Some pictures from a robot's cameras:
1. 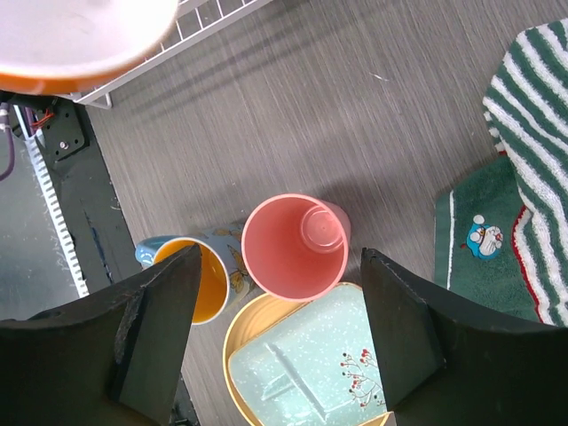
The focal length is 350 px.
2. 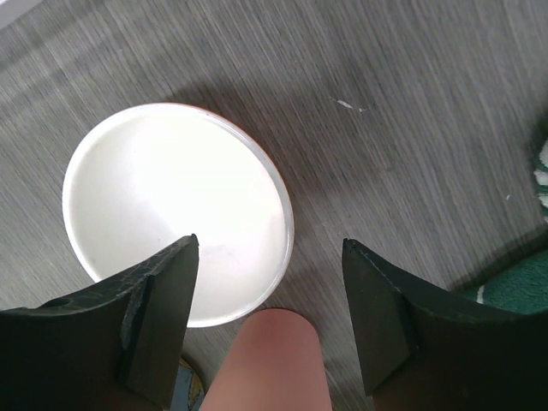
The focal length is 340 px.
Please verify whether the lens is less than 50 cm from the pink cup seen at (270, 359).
Yes
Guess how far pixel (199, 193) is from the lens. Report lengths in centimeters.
Estimated at 20.5 cm.
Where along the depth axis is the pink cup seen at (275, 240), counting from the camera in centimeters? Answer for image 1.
Roughly 33.8 cm from the viewpoint.
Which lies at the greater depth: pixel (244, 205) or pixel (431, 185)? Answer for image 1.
Looks like pixel (244, 205).
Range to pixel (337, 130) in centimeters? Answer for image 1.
38.3 cm.
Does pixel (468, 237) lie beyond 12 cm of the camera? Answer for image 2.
Yes
